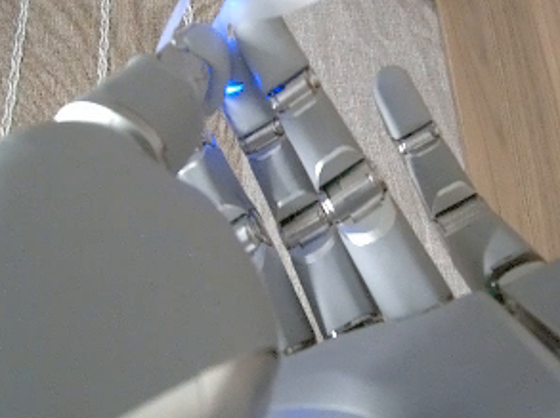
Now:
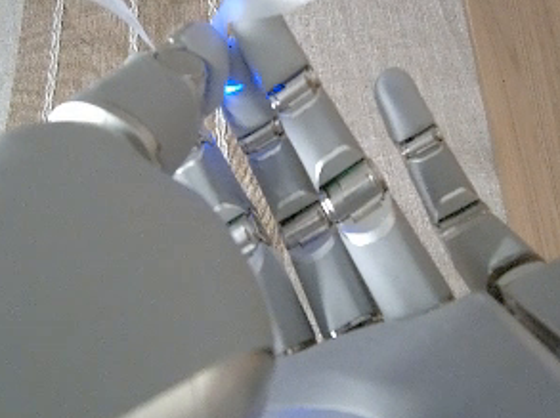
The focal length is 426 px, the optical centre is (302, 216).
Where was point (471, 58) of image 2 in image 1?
[453, 118]
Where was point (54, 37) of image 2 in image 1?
[13, 63]
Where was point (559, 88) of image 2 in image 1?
[548, 179]
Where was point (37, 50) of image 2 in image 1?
out of view
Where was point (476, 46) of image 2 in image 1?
[460, 108]
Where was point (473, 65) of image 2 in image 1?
[455, 126]
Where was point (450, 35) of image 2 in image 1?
[433, 92]
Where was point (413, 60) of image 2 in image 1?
hidden
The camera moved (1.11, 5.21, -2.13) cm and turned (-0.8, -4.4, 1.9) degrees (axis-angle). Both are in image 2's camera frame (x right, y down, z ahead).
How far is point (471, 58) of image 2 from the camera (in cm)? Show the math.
Same point in image 1: (453, 118)
Lens distortion: small, but non-square pixels can throw off triangulation
Depth by eye ≈ 49.4 cm
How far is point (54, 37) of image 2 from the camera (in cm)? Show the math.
Same point in image 1: (13, 63)
Lens distortion: small, but non-square pixels can throw off triangulation
Depth by eye ≈ 56.7 cm
